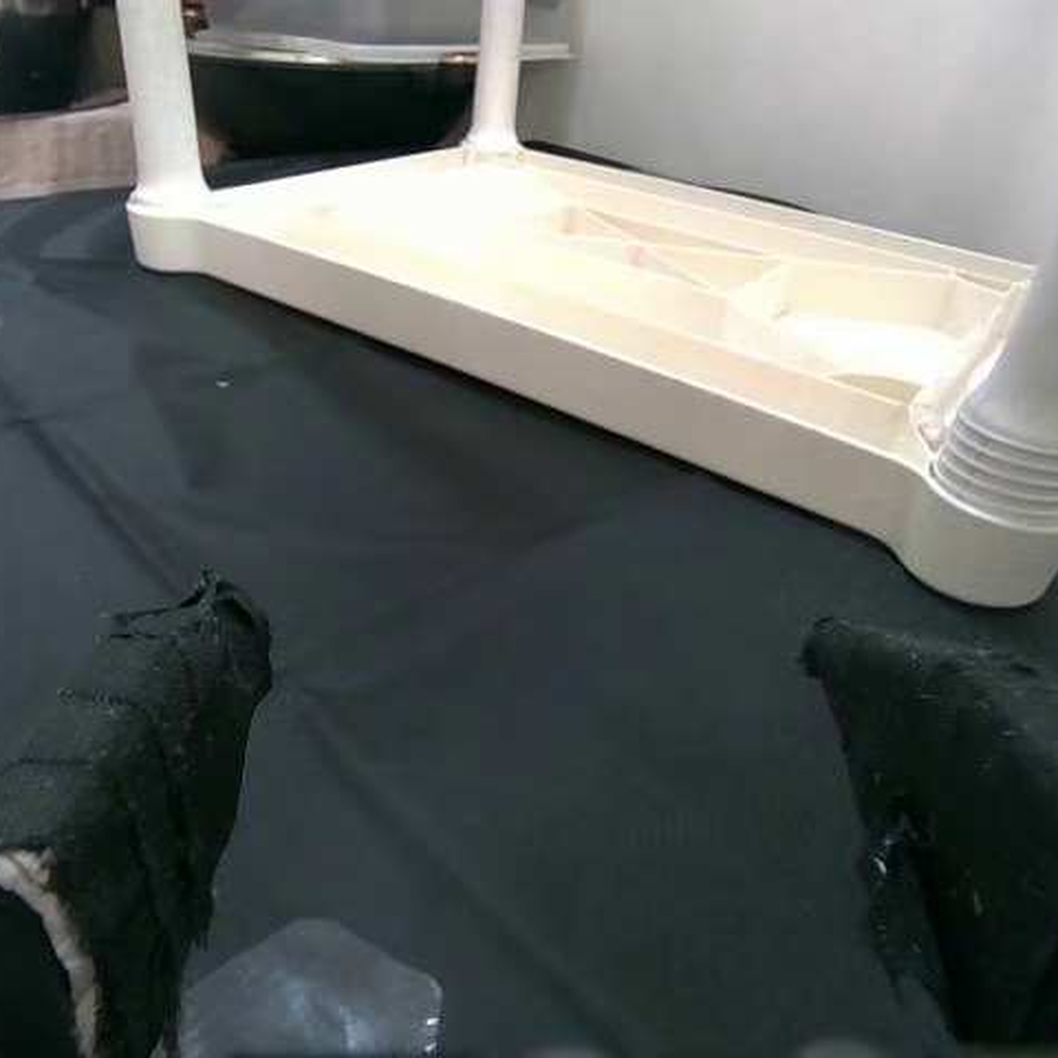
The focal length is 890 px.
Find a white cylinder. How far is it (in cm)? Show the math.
Position in the image: (150, 54)
Edge pixels: (133, 105), (192, 100)
Size in pixels = √((192 - 133)² + (105 - 100)²) = 59 px
Physical size ≈ 3.2 cm
Depth = focal length · physical size / size in pixels = 890 · 3.2 / 59 = 48.3 cm
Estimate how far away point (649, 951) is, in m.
0.191
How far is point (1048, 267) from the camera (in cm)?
27.1
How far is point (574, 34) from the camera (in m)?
0.884
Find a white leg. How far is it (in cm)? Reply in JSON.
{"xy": [1032, 439], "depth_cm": 28.3}
